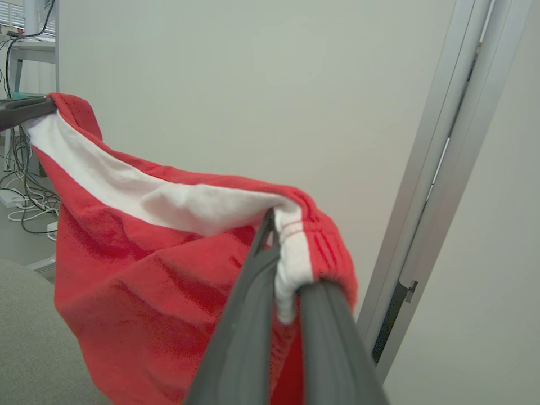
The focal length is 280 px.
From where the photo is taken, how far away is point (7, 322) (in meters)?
0.398

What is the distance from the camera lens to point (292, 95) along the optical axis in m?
0.436

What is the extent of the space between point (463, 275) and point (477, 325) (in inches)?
2.99

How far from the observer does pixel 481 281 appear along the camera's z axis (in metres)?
0.333

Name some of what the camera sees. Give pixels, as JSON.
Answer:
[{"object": "garment", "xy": [156, 253]}, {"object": "metal frame post", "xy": [437, 169]}, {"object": "desk", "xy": [27, 51]}]

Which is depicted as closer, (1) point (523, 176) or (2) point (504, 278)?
(1) point (523, 176)

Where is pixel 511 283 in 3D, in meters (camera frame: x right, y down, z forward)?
(0.300, 0.102, 0.315)

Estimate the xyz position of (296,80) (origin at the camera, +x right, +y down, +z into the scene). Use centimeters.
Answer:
(4.2, -19.6, 43.1)

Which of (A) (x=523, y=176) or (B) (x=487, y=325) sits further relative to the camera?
(B) (x=487, y=325)

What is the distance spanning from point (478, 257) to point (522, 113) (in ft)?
0.581

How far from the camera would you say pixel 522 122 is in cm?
27.1

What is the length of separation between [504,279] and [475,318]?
0.071m

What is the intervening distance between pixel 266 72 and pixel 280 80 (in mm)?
32

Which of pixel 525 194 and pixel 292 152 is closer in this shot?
pixel 525 194

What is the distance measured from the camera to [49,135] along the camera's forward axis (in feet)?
0.725

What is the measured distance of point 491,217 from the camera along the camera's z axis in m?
0.310

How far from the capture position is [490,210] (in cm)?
30.9

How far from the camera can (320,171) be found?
17.03 inches
